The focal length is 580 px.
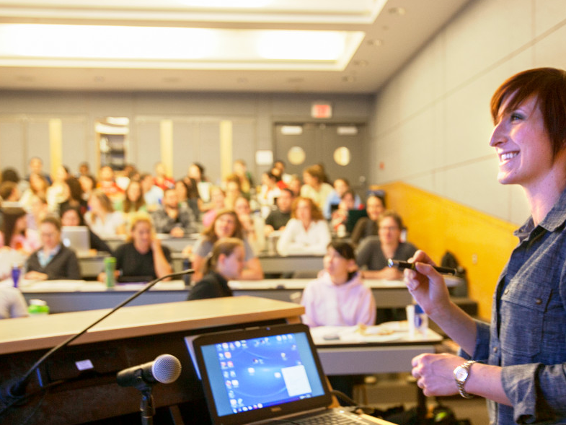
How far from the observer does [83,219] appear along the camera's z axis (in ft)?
23.9

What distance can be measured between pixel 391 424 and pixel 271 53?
8.76 metres

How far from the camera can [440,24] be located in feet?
23.0

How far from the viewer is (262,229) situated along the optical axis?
7.54m

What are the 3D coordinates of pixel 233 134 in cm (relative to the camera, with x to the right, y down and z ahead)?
(-101, -160, 1191)

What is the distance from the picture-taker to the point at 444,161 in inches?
274

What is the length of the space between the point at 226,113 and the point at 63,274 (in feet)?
22.0

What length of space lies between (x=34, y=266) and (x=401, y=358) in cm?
392

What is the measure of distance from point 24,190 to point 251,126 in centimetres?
446

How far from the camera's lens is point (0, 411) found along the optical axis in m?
1.31

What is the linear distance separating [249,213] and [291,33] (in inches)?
138

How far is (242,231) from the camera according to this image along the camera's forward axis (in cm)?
585

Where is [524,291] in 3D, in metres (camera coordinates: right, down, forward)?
(0.51, 0.17, 1.18)

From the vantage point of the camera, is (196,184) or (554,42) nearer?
(554,42)

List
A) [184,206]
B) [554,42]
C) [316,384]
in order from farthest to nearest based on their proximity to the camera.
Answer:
[184,206], [554,42], [316,384]

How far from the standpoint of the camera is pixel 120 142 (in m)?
11.9

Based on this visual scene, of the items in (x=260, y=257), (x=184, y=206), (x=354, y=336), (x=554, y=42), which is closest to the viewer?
(x=354, y=336)

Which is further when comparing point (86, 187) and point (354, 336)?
point (86, 187)

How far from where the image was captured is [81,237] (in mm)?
6370

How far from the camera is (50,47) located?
31.5 feet

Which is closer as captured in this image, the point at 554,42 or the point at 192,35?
the point at 554,42

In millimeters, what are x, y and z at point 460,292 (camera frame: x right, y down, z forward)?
(1899, 858, 6059)

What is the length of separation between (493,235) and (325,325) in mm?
2186
